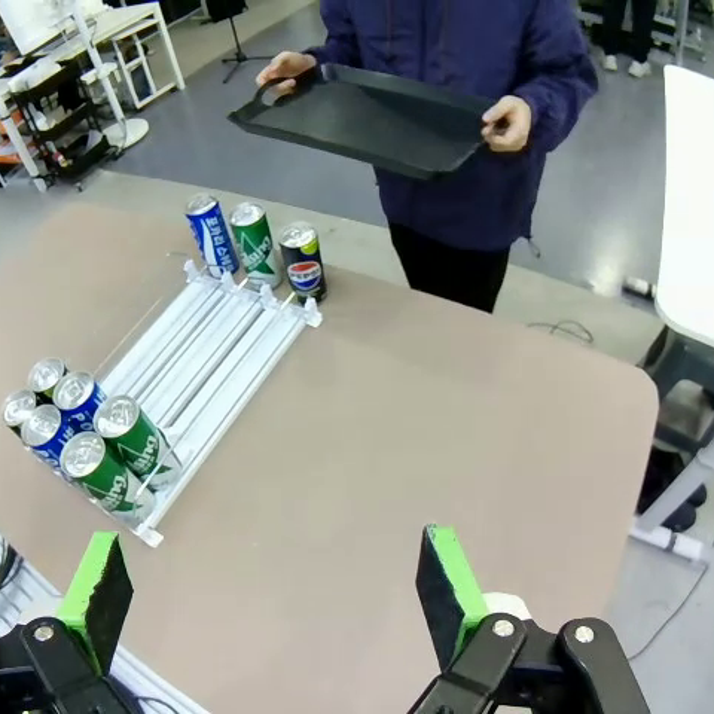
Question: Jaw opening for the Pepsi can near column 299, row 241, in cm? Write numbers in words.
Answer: five centimetres

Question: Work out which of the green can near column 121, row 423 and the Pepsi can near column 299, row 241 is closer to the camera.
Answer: the green can

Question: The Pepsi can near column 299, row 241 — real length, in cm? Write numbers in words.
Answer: ten centimetres

